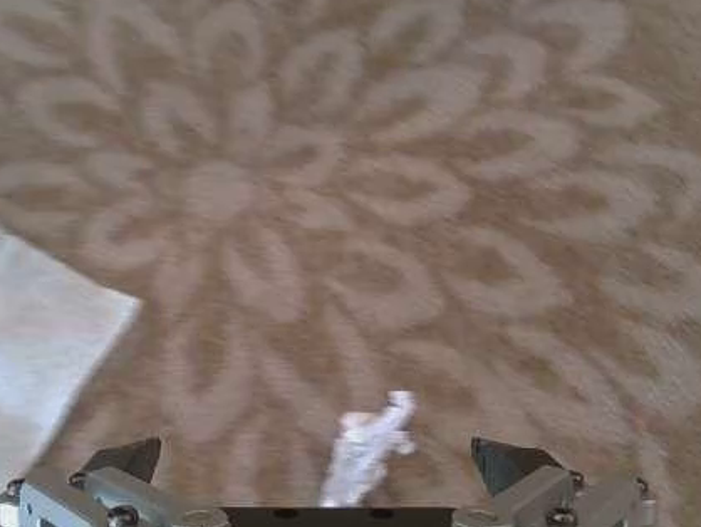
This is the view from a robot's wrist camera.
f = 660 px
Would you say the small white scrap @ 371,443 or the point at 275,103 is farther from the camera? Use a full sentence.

When the small white scrap @ 371,443 and the point at 275,103 are compared by camera distance, the farther is the point at 275,103.

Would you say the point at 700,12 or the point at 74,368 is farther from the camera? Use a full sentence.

When the point at 700,12 and the point at 74,368 are compared by camera distance, the farther is the point at 700,12.

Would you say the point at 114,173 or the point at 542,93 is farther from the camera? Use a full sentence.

When the point at 114,173 and the point at 542,93 are compared by camera distance, the farther is the point at 542,93.

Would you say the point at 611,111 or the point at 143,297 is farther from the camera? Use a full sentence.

When the point at 611,111 and the point at 143,297 are compared by camera distance, the farther is the point at 611,111.

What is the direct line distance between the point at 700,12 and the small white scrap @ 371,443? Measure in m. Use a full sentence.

The actual distance between the point at 700,12 and the small white scrap @ 371,443 is close to 0.302 metres.

